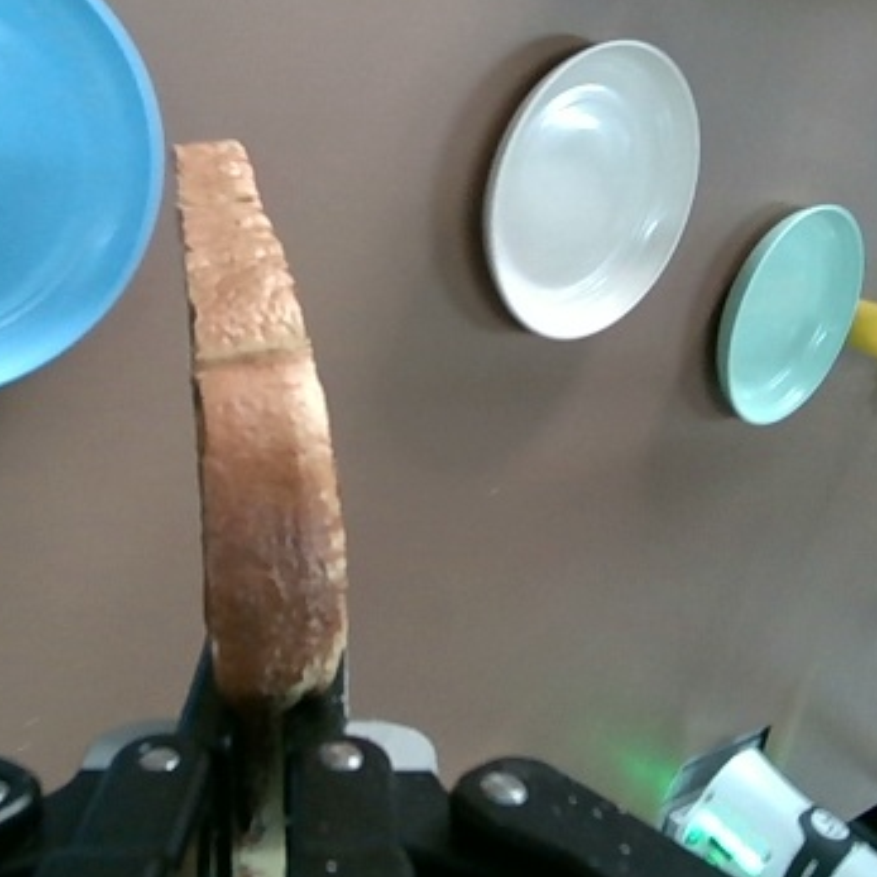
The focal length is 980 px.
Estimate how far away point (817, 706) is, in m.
1.24
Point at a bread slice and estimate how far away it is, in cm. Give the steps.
Location: (271, 514)
Endpoints: (198, 429), (327, 421)
Apparent span = √((327 - 198)² + (429 - 421)²) = 129 px
Actual span ≈ 1.7 cm
Depth = focal length × actual span / apparent span = 980 × 1.7 / 129 = 12.9 cm
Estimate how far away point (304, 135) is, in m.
0.52
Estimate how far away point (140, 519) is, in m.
0.54
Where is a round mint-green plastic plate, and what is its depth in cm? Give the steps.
Location: (794, 294)
Endpoints: (750, 420), (828, 206)
Apparent span = √((828 - 750)² + (420 - 206)²) = 228 px
Actual span ≈ 19.6 cm
Depth = focal length × actual span / apparent span = 980 × 19.6 / 228 = 84.2 cm
